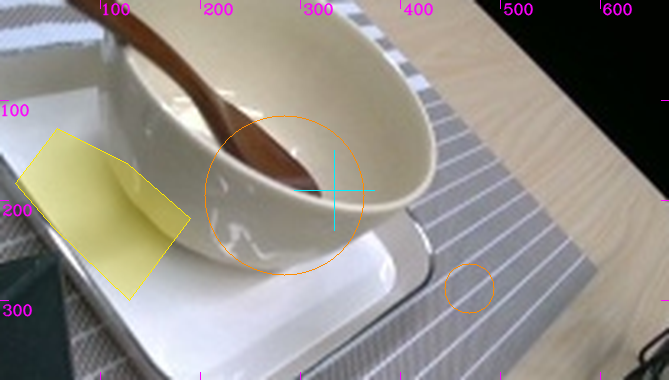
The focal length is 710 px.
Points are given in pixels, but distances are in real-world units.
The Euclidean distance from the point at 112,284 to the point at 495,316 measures 18 cm.
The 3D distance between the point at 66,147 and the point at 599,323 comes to 29 cm.
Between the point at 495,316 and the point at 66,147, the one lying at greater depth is the point at 495,316.
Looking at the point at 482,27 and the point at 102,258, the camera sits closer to the point at 102,258.
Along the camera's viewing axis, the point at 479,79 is 50 cm out.
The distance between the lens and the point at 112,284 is 23 cm.
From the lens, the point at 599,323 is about 38 cm away.
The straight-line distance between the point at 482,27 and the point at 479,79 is 9 cm.
